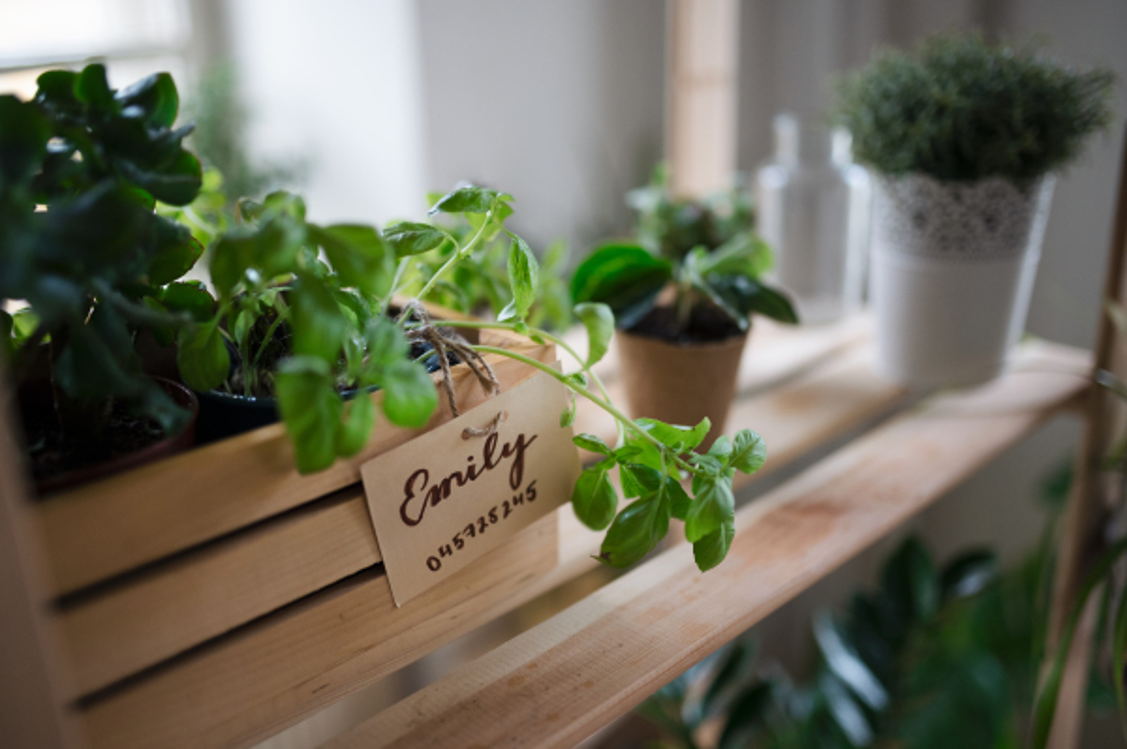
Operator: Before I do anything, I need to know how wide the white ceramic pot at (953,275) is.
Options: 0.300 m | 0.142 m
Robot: 0.142 m
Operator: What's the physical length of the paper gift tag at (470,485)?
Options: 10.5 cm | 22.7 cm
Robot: 10.5 cm
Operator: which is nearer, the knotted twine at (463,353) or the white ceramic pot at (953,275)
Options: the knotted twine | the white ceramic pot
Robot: the knotted twine
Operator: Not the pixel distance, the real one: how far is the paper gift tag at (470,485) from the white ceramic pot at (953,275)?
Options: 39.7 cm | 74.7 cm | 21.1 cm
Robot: 39.7 cm
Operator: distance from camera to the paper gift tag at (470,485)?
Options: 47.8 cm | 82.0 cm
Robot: 47.8 cm
